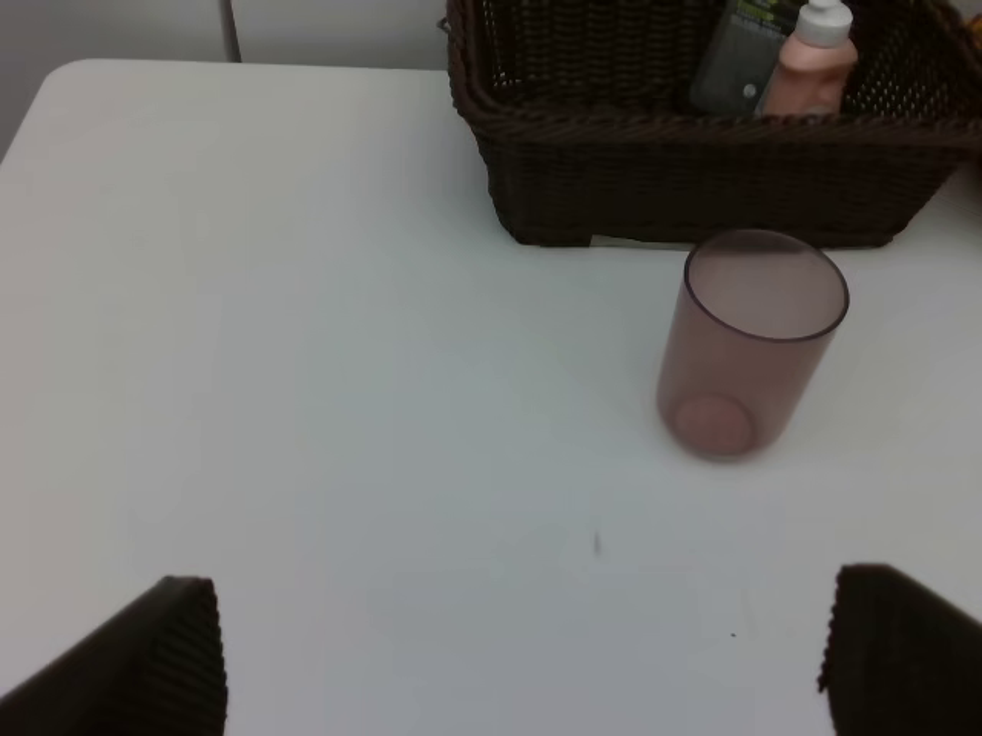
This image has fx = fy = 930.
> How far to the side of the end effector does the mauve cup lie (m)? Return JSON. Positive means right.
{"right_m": 0.118}
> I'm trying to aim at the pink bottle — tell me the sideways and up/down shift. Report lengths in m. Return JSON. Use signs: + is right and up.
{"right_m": 0.166, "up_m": 0.033}
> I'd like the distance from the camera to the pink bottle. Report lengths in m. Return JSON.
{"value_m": 0.493}
